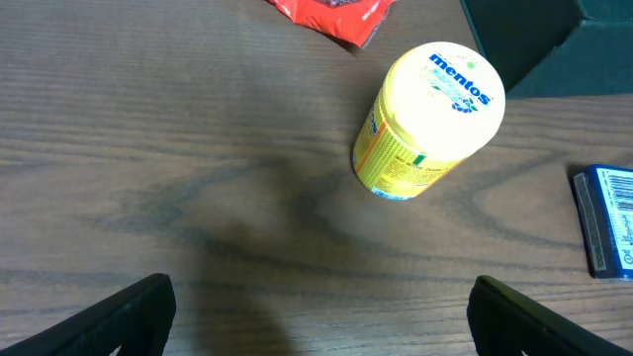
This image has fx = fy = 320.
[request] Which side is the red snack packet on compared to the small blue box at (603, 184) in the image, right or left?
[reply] left
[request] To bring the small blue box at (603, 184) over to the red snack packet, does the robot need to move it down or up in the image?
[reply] up
